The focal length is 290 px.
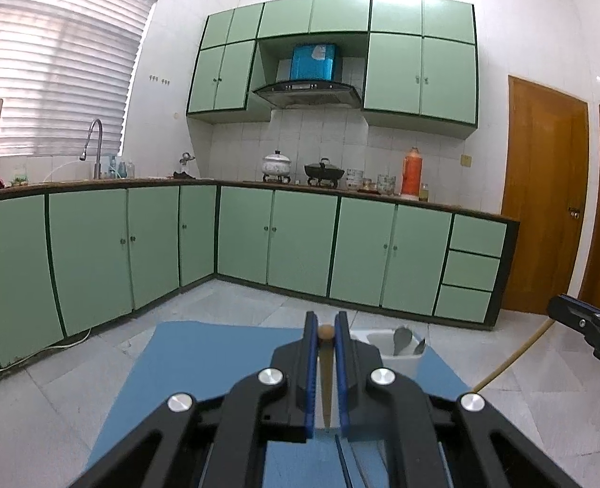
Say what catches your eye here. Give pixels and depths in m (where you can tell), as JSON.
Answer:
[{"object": "wooden chopstick", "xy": [325, 384]}, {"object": "blue mat", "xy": [209, 365], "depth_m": 0.455}, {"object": "tiled floor", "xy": [252, 304], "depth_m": 1.940}]

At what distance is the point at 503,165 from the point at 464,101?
73.1cm

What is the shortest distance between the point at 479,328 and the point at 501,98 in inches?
73.96

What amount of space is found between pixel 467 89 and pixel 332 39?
3.572ft

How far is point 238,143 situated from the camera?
8.811ft

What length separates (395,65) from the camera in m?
1.659

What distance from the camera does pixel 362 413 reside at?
6.7 centimetres

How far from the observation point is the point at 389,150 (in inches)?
87.29

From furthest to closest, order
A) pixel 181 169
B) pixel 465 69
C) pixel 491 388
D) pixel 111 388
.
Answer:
1. pixel 181 169
2. pixel 465 69
3. pixel 491 388
4. pixel 111 388

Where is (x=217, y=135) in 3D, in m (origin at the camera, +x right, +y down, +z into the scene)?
(-0.851, -1.096, 2.753)

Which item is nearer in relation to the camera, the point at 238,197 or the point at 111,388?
the point at 111,388

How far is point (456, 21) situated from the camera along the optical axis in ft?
4.646

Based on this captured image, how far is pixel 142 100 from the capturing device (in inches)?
72.32

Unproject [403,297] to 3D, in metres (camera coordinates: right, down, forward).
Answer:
(0.682, 0.355, 1.822)

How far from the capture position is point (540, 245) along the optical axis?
1880 mm

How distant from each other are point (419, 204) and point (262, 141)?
1.584 m

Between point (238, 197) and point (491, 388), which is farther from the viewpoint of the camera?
point (238, 197)

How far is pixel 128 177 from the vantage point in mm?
1845
